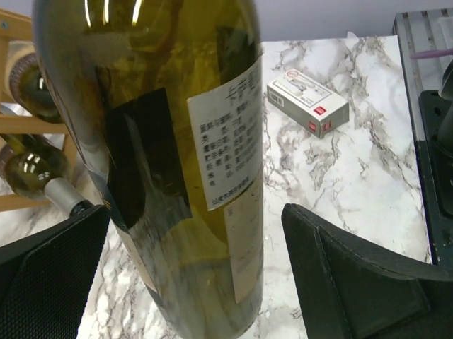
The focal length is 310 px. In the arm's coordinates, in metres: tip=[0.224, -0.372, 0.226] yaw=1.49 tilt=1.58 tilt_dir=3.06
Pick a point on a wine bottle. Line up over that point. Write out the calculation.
Wine bottle: at (149, 63)
Spot straight below the gripper: (194, 212)
Offset right in the image ≈ 0.009 m, after correcting for the viewing angle (in raw pixels, the point is left of the landing spot)
Offset up in the image ≈ -0.006 m, after correcting for the viewing angle (in raw pixels, the point is above the landing spot)
Image right, in the arm's axes = (cos(yaw), sin(yaw)) = (cos(1.49), sin(1.49)) = (0.081, 0.997)
Image up, in the arm's axes = (-sin(yaw), cos(yaw)) = (-0.997, 0.081)
Move = offset right * image right + offset up * image up = 0.009 * (0.081, 0.997) + (-0.006) * (-0.997, 0.081) = (0.007, 0.008) m
Goal = tip + move = (0.224, -0.372) + (0.007, 0.008) = (0.231, -0.364) m
Distance to move = sqrt(0.007^2 + 0.008^2) = 0.011 m
Already lined up (within 0.02 m)? 0.011 < 0.02, so yes
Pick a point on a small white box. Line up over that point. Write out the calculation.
Small white box: at (299, 95)
Spot straight below the gripper: (194, 212)
Offset right in the image ≈ 0.107 m
Offset up in the image ≈ 0.281 m
Image right, in the arm's axes = (cos(yaw), sin(yaw)) = (cos(1.49), sin(1.49)) = (0.081, 0.997)
Image up, in the arm's axes = (-sin(yaw), cos(yaw)) = (-0.997, 0.081)
Move = offset right * image right + offset up * image up = 0.107 * (0.081, 0.997) + 0.281 * (-0.997, 0.081) = (-0.271, 0.129) m
Goal = tip + move = (0.224, -0.372) + (-0.271, 0.129) = (-0.047, -0.243) m
Distance to move = sqrt((-0.271)^2 + 0.129^2) = 0.300 m
Already lined up (within 0.02 m)? 0.300 >= 0.02, so no
